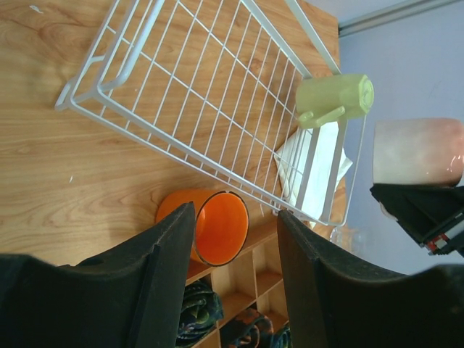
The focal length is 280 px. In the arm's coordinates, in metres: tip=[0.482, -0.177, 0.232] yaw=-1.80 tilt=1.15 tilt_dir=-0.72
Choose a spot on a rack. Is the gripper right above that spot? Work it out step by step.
Rack: at (196, 94)
Spot straight below the gripper: (89, 198)
Gap right in the image ≈ 0.127 m
Gap up in the image ≈ 0.144 m
Image right, in the arm's axes = (cos(yaw), sin(yaw)) = (cos(-1.80), sin(-1.80)) = (-0.227, -0.974)
Image up, in the arm's axes = (-sin(yaw), cos(yaw)) = (0.974, -0.227)
Move = gap right × image right + gap up × image up = 0.127 × (-0.227, -0.974) + 0.144 × (0.974, -0.227) = (0.111, -0.156) m
New position = tip + move = (0.482, -0.177) + (0.111, -0.156) = (0.593, -0.333) m
Length of the move = √(0.111² + (-0.156)²) = 0.191 m
Lined up (within 0.02 m)? 0.191 ≥ 0.02, so no
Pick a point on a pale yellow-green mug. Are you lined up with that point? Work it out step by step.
Pale yellow-green mug: at (337, 98)
Spot straight below the gripper: (89, 198)
Gap right in the image ≈ 0.323 m
Gap up in the image ≈ 0.166 m
Image right, in the arm's axes = (cos(yaw), sin(yaw)) = (cos(-1.80), sin(-1.80)) = (-0.227, -0.974)
Image up, in the arm's axes = (-sin(yaw), cos(yaw)) = (0.974, -0.227)
Move = gap right × image right + gap up × image up = 0.323 × (-0.227, -0.974) + 0.166 × (0.974, -0.227) = (0.088, -0.352) m
New position = tip + move = (0.482, -0.177) + (0.088, -0.352) = (0.570, -0.529) m
Length of the move = √(0.088² + (-0.352)²) = 0.363 m
Lined up (within 0.02 m)? 0.363 ≥ 0.02, so no
